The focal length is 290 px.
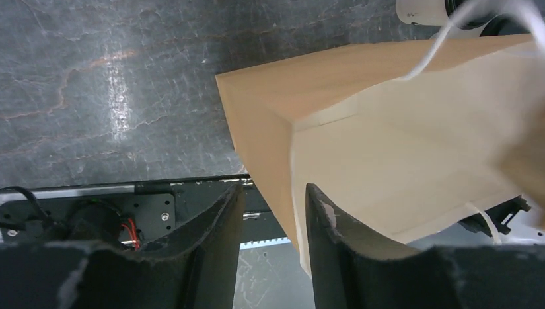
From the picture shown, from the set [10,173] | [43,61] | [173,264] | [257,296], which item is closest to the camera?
[173,264]

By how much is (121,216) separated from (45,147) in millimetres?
122

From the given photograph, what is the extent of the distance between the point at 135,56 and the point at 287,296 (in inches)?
18.79

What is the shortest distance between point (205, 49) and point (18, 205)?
0.973 feet

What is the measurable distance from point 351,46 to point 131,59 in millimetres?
293

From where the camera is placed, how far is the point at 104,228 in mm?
337

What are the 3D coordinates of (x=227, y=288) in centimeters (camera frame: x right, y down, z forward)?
(-1.6, 4.7, 10.0)

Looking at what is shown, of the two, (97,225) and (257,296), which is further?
(257,296)

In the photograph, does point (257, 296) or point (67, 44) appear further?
point (257, 296)

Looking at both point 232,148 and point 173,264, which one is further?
point 232,148

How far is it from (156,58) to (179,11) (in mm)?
62

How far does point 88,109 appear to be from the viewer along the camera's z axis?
13.57 inches

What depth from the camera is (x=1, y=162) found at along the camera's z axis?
1.095ft

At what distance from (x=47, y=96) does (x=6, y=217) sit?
6.14 inches

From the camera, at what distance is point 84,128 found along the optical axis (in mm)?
350

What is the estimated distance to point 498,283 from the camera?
30 mm

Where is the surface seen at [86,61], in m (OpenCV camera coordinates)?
(-0.214, -0.107, 0.329)

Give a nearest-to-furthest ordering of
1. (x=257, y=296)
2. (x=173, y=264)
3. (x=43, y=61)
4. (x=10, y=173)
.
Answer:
(x=173, y=264) → (x=43, y=61) → (x=10, y=173) → (x=257, y=296)

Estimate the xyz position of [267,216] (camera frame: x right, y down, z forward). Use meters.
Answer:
(-0.009, 0.101, 0.470)

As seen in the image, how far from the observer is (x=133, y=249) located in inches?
15.85

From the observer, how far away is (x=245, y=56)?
1.259 feet

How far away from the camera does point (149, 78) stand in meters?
0.356

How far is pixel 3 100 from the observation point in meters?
0.316
